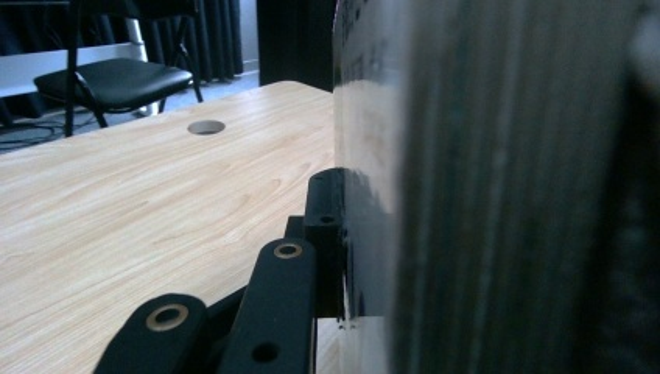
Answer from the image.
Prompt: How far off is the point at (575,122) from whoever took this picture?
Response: Maybe 4 cm.

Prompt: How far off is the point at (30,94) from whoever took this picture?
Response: Maybe 163 cm.

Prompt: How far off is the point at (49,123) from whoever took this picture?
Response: Maybe 167 cm.

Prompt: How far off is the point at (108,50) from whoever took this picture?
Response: Maybe 159 cm.

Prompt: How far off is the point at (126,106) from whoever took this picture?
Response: Maybe 101 cm.

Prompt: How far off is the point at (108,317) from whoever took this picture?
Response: Maybe 22 cm.

